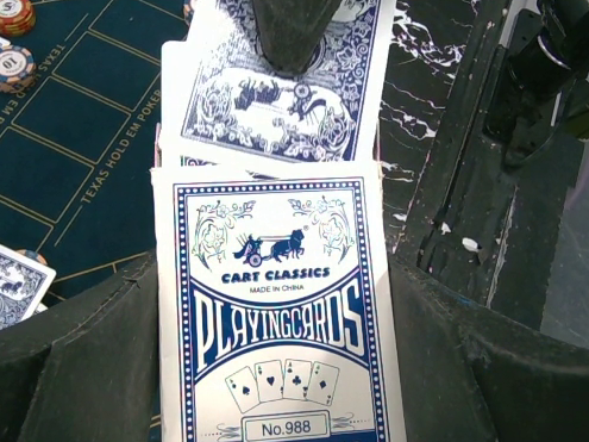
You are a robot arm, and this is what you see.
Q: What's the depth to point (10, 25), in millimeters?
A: Approx. 433 millimeters
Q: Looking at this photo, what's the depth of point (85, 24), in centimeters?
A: Approx. 46 centimeters
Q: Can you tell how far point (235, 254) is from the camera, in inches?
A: Approx. 5 inches
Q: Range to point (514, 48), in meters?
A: Approx. 0.55 meters
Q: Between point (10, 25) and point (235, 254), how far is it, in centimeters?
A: Approx. 45 centimeters
